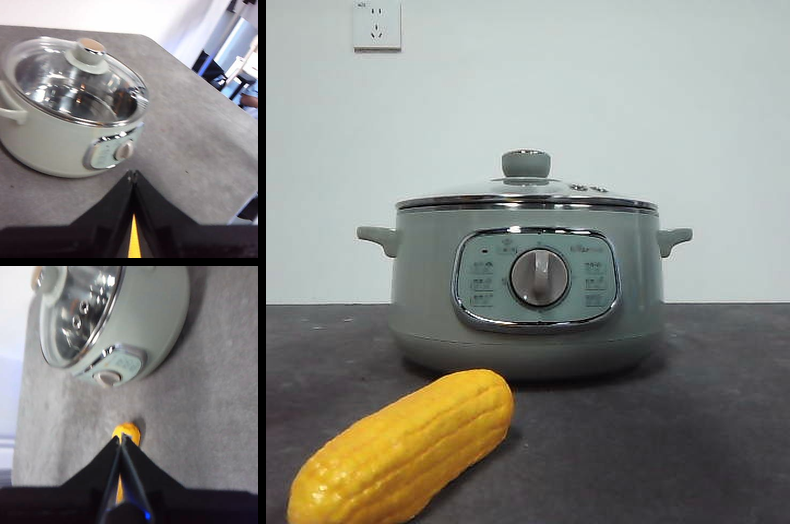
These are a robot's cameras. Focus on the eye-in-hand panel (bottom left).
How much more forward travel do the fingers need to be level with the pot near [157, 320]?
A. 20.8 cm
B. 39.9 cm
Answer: A
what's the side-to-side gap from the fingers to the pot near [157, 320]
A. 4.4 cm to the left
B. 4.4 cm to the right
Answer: B
